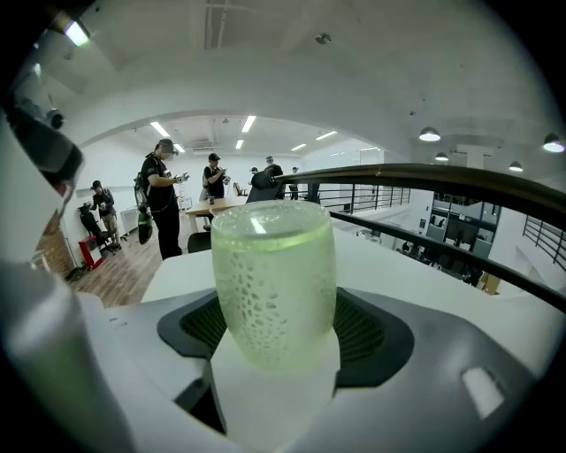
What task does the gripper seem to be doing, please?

Grasping or holding a cup

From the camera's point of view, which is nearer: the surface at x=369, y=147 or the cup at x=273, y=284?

The cup at x=273, y=284

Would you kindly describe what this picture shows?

A fisheye view from a gripper shows a pale green translucent cup between its dark jaws, with several people standing in a bright, white-walled indoor space with railings and ceiling lights behind it.

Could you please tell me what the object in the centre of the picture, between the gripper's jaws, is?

A pale green translucent cup

